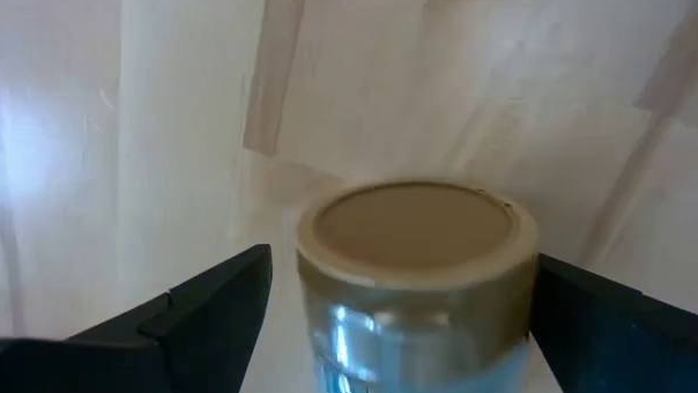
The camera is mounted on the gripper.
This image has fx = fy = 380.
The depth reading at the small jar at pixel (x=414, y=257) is eight centimetres.
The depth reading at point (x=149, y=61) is twelve centimetres.
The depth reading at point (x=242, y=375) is nine centimetres.
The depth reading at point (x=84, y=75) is twelve centimetres.
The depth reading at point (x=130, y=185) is fourteen centimetres.
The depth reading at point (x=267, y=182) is thirteen centimetres.
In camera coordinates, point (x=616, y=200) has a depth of eleven centimetres.
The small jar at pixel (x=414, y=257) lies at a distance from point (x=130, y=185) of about eleven centimetres.
